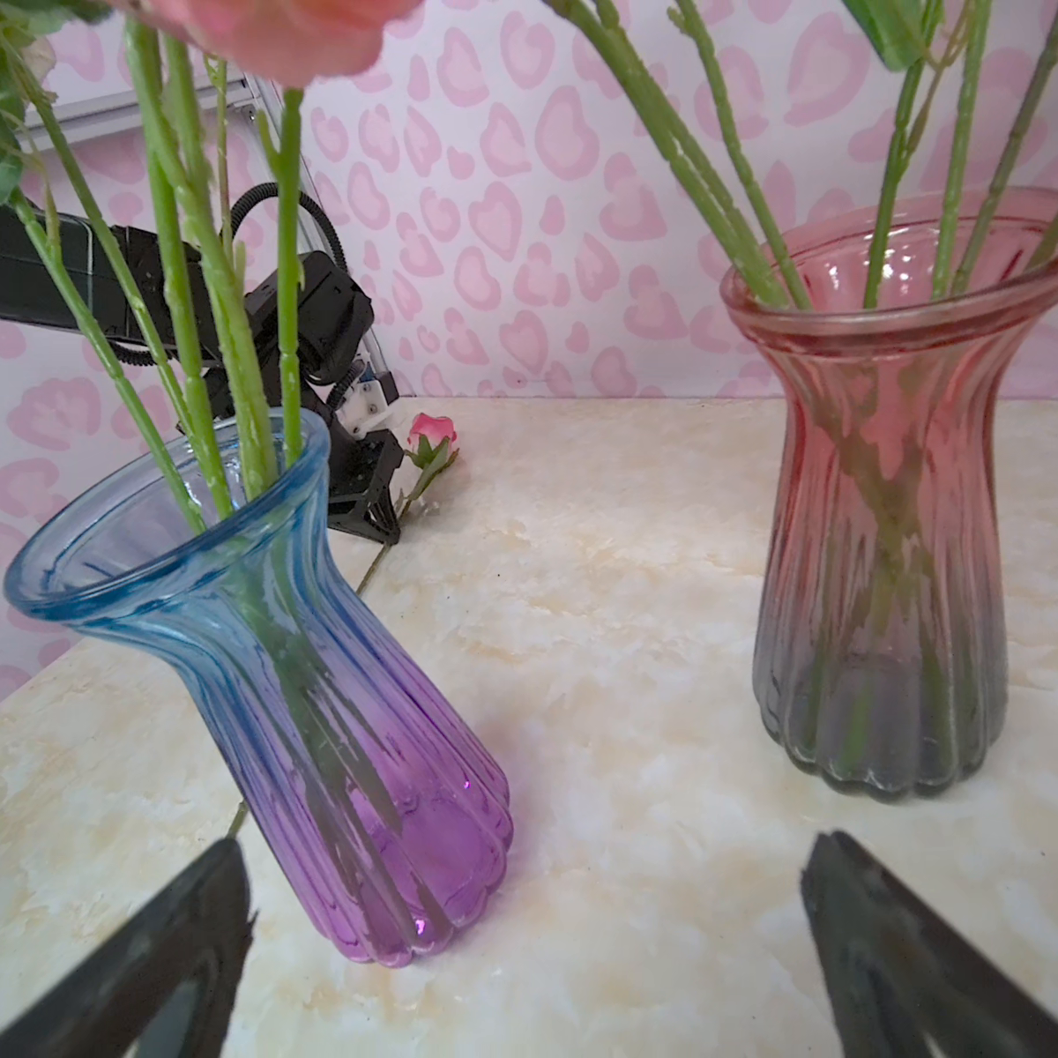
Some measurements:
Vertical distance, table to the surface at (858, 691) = 65 millimeters
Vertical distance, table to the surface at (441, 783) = 79 millimeters
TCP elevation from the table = 190 millimeters
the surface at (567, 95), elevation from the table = 270 millimeters
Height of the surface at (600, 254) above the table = 135 millimeters
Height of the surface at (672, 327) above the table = 57 millimeters
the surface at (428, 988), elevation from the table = 0 millimeters
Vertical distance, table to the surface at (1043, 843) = 0 millimeters
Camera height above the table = 282 millimeters
